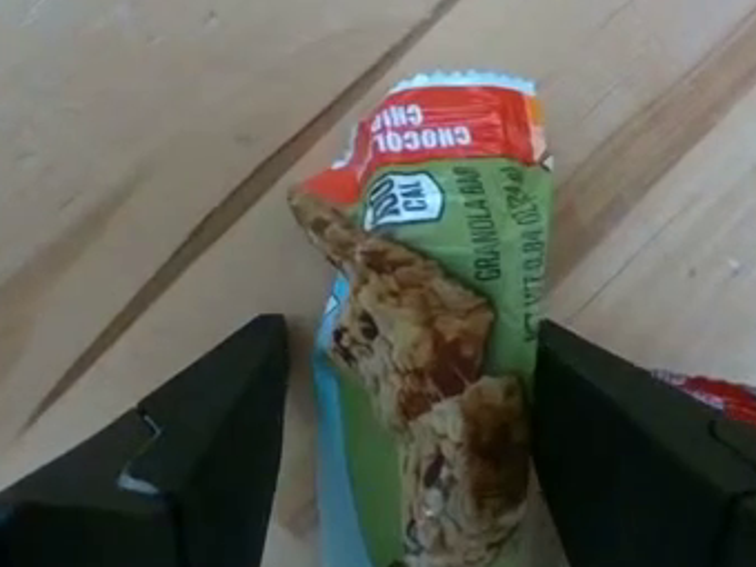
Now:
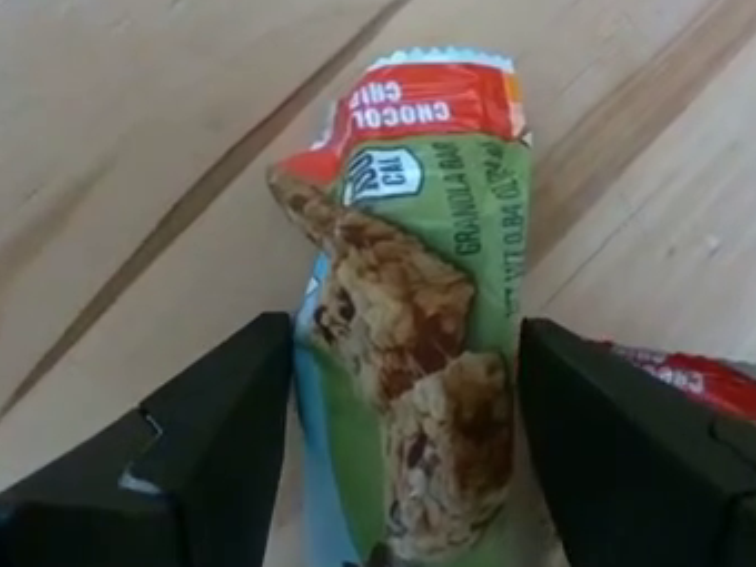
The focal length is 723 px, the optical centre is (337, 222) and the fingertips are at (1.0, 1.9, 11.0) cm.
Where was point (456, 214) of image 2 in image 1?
[477, 240]
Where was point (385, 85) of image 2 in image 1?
[407, 108]
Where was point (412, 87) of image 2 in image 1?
[433, 111]
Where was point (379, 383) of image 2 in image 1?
[397, 404]
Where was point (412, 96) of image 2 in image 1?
[433, 120]
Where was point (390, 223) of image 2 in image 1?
[410, 249]
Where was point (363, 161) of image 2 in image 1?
[384, 185]
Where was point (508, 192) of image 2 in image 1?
[528, 217]
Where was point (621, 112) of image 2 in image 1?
[647, 133]
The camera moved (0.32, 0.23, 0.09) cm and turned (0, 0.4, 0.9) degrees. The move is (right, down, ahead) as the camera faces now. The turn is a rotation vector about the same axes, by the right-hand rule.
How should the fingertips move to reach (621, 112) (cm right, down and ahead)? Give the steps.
Same point in image 1: (647, 133)
Lens distortion: small
Without the rotation = (647, 133) rotated by (0, -0.4, -0.9) degrees = (640, 128)
Shift in x = 640 - 621 = 19 px
Pixels from centre = 640 - 337 = 303 px
Depth = (focal length * move right - pixels from centre * move ahead) / shift = (723 * 0.32 - 303 * 0.09) / 19 = (231.36 - 27.27) / 19 = 204.09 / 19 = 10.7 cm
Right of the camera = (x - centre x) * depth / focal length = (621 - 337) * 10.7 / 723 = 4.2 cm
Down from the camera = (y - centre y) * depth / focal length = (112 - 222) * 10.7 / 723 = -1.6 cm
From the fingertips = (right, down, depth) - fingertips = (4.2, -1.6, 10.7) - (1.0, 1.9, 11.0) = (3.2, -3.5, -0.3) cm
Would the fingertips close on that exact spot? no
